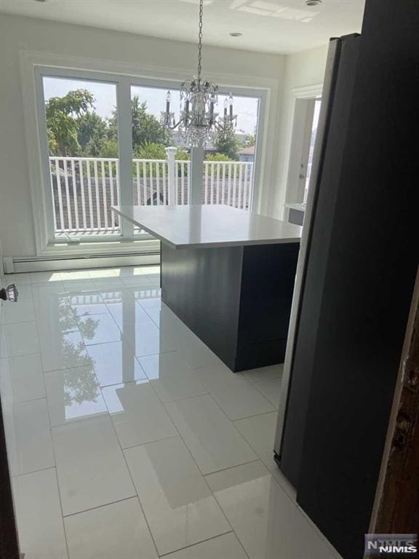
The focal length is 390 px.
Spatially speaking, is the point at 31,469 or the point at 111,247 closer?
the point at 31,469

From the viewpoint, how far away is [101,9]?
3461 millimetres

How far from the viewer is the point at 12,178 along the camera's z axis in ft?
13.5

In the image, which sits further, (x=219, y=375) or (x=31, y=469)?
(x=219, y=375)

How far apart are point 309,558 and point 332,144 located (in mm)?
1434

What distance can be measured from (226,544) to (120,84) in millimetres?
4435

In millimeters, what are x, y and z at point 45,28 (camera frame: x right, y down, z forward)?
(-1614, -2473, 3863)

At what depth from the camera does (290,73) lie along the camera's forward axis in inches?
192

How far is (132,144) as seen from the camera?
4.70 m

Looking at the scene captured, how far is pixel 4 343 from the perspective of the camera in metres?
2.83

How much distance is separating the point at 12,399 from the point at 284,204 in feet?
13.3

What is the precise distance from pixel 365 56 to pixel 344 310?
0.76 metres

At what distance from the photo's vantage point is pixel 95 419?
2.07 m

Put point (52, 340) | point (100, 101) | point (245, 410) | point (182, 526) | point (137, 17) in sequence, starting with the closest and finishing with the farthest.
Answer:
point (182, 526) → point (245, 410) → point (52, 340) → point (137, 17) → point (100, 101)

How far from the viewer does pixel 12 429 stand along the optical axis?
1970 mm

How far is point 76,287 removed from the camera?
4043 millimetres

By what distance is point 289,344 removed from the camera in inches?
65.3

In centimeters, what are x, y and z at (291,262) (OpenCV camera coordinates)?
(53, -11, 255)

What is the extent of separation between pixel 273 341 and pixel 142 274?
2327mm

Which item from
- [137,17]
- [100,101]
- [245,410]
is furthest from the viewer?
[100,101]

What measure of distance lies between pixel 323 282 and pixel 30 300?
3046mm

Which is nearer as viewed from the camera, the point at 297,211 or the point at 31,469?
the point at 31,469

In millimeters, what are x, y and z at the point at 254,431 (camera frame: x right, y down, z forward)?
(233, 778, 2014)
